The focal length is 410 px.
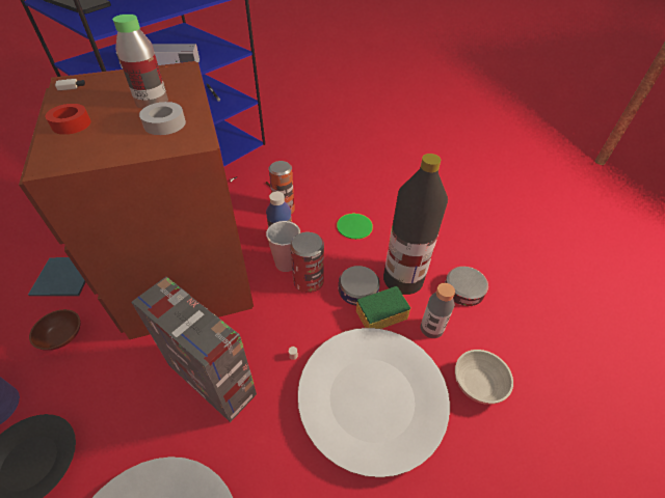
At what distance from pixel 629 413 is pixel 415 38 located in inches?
64.16

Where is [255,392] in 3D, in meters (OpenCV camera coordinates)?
(-0.132, 0.246, 0.704)

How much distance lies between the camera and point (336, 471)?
0.635 metres

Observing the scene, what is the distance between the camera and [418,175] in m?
0.682

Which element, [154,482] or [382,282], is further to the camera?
[382,282]

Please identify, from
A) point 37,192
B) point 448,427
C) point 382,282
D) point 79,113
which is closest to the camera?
point 37,192

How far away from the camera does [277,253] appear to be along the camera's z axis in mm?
848

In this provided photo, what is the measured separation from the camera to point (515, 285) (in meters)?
0.886

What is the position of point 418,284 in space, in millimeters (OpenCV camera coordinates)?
(177, 74, 848)

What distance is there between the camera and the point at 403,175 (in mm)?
1138

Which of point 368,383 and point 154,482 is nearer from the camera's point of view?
point 154,482

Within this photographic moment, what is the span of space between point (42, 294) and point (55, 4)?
1.968 feet

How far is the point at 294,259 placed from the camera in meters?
0.796

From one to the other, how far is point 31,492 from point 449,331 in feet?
2.379

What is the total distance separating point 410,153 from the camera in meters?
1.213

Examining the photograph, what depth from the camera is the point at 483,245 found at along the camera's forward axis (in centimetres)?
96.5

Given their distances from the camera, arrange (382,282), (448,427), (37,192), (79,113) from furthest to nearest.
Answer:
(382,282)
(448,427)
(79,113)
(37,192)

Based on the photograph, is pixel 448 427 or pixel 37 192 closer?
pixel 37 192

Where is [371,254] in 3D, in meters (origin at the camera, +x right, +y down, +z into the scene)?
(0.089, 0.013, 0.939)

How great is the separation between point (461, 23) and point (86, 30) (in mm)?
1729

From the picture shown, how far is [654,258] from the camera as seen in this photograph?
946 millimetres

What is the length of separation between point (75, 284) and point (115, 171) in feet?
1.481

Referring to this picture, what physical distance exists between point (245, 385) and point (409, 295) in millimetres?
384
